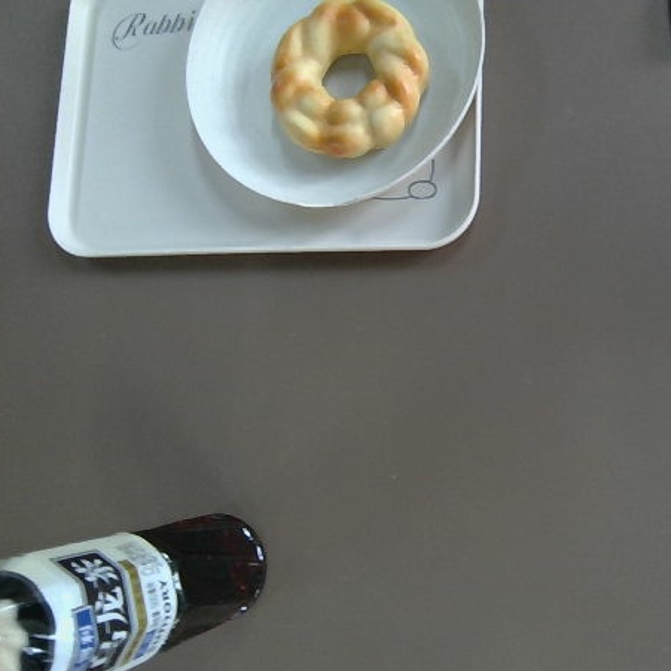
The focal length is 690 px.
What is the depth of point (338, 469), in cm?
43.2
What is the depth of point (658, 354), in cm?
40.1
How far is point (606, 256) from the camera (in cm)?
41.4
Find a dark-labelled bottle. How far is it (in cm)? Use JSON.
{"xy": [57, 621], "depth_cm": 27.1}
